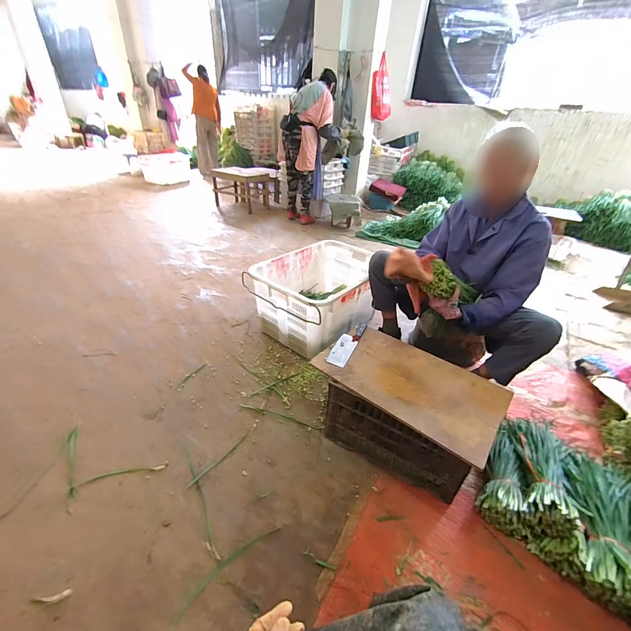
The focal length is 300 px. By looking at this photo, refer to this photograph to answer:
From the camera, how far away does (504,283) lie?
3.844ft

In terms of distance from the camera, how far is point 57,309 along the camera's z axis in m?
1.684

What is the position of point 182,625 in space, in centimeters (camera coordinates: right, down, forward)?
(-30.9, 72.2, 70.3)

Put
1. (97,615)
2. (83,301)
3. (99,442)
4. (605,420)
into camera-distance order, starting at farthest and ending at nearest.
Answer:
(83,301) → (605,420) → (99,442) → (97,615)

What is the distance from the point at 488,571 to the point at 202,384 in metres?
1.149

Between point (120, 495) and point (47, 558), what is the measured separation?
18.9 cm

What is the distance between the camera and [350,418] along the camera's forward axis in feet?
3.367

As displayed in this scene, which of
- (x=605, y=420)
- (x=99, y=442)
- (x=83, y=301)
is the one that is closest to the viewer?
(x=99, y=442)

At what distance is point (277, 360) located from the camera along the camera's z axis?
1.458 m

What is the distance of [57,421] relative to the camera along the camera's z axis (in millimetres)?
1124

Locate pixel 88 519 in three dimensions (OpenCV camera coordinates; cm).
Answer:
(-64.9, 58.5, 86.5)

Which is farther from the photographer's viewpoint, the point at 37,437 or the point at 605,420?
the point at 605,420

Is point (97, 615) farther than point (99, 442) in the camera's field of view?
No

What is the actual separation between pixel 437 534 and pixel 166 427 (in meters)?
0.976

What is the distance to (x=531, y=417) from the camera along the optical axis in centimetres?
119.4

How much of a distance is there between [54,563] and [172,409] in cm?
51.0

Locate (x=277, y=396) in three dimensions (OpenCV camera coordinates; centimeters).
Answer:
(-15.9, 34.2, 128.0)

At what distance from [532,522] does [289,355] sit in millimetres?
1050

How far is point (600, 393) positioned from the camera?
1.318 meters

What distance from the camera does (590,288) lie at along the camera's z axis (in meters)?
2.187

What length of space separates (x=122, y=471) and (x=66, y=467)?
18.0cm

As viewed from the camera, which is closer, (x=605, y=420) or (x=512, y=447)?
(x=512, y=447)

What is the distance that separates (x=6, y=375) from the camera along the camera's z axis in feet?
4.193
